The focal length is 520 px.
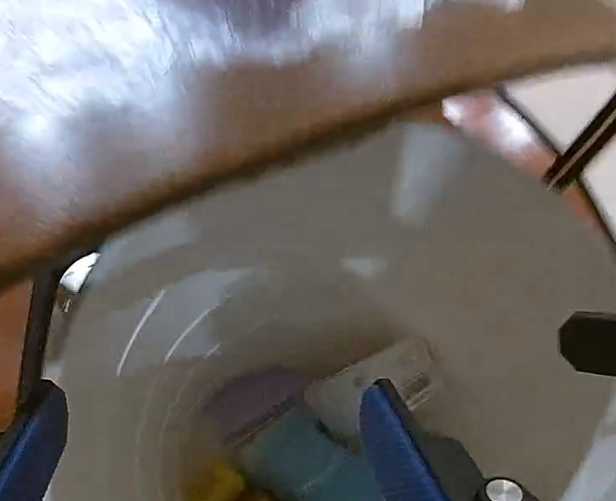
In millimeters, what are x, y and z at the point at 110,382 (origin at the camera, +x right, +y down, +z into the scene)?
(-70, 48, 171)

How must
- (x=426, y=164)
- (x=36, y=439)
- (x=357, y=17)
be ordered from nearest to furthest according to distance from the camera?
1. (x=36, y=439)
2. (x=357, y=17)
3. (x=426, y=164)

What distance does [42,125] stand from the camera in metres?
0.099

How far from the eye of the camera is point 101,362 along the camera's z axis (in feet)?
0.551

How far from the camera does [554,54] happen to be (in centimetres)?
15.5

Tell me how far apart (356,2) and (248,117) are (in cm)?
6.0

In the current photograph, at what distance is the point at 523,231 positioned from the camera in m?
0.227

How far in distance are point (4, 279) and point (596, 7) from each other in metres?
0.245

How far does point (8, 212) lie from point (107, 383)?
9.9 cm

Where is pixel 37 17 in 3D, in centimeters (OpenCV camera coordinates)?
(-7.0, -6.4, 11.4)

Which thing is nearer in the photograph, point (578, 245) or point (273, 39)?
point (273, 39)

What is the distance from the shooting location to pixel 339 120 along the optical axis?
0.383 ft

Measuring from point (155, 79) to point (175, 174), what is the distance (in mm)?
28

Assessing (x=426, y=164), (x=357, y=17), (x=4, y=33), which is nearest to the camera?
(x=4, y=33)

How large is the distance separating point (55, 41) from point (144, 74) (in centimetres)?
2.8

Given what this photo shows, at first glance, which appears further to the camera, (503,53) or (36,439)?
(503,53)

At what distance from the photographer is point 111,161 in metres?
0.098

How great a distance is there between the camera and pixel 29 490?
0.246 ft

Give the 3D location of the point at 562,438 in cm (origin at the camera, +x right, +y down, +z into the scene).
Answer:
(14.1, 9.7, 24.0)

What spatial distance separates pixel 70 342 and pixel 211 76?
0.330 ft

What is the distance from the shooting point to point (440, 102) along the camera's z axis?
13.1 centimetres

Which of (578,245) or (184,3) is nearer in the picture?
(184,3)

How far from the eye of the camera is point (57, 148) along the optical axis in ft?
0.318
